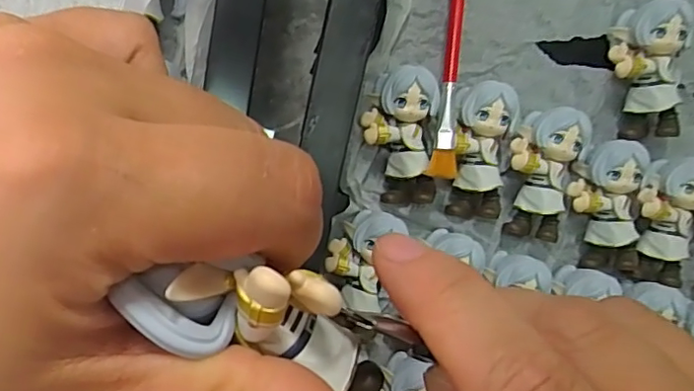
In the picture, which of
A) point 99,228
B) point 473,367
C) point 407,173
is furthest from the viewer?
point 407,173

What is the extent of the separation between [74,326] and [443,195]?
23.8cm

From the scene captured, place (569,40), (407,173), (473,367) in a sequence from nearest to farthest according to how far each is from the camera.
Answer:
(473,367), (407,173), (569,40)

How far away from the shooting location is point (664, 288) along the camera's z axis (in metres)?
0.302

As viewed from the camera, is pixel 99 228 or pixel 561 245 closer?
pixel 99 228

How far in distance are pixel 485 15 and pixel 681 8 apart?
0.279 ft

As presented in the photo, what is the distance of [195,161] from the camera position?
0.252ft

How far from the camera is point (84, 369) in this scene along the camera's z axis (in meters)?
0.081

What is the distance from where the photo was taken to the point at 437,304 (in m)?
0.101

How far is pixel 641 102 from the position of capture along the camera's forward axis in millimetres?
304

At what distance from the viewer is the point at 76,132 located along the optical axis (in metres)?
0.069

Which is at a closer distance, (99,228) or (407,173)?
(99,228)

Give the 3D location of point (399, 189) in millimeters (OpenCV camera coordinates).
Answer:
(24, -2, 282)

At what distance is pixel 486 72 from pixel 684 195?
113 millimetres

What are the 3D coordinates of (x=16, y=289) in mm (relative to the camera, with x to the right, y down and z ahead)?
(-45, 13, 68)

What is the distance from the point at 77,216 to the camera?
0.224 ft

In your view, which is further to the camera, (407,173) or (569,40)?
(569,40)

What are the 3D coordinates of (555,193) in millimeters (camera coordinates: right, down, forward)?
(98, 1, 285)

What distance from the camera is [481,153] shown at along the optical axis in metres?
0.276

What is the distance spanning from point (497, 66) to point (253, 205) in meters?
0.246

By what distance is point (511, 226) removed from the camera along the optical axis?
29.3 cm

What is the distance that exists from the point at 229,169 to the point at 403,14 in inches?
8.74

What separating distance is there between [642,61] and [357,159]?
141mm
